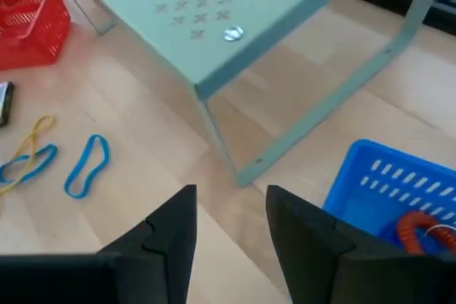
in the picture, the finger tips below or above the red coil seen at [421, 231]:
Above.
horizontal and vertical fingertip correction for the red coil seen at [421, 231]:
Right by 5.6 in, down by 2.6 in.
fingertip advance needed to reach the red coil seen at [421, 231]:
2.6 in.
